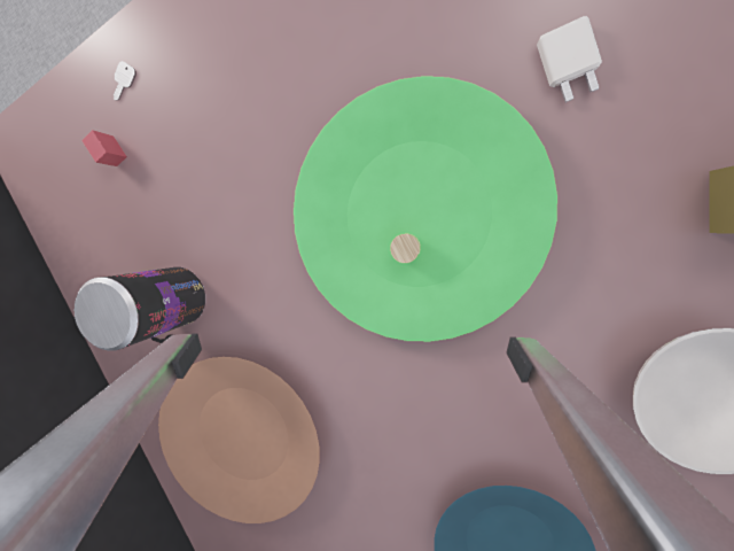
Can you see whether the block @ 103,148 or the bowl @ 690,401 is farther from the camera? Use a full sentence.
Comparing the block @ 103,148 with the bowl @ 690,401, the object at greater depth is the block.
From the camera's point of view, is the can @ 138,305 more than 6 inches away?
Yes
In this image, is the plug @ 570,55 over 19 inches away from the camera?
No
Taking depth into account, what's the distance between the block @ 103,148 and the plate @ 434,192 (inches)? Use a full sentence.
Going straight from the block @ 103,148 to the plate @ 434,192 covers 15 inches.
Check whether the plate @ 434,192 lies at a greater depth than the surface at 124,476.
No
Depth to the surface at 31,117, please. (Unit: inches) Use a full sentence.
Looking through the camera, the surface at 31,117 is about 18 inches away.
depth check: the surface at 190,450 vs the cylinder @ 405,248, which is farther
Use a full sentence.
Of the surface at 190,450 and the cylinder @ 405,248, the more distant from the viewpoint is the surface at 190,450.
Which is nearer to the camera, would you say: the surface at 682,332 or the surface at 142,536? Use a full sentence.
Out of the surface at 682,332 and the surface at 142,536, closest to the camera is the surface at 682,332.
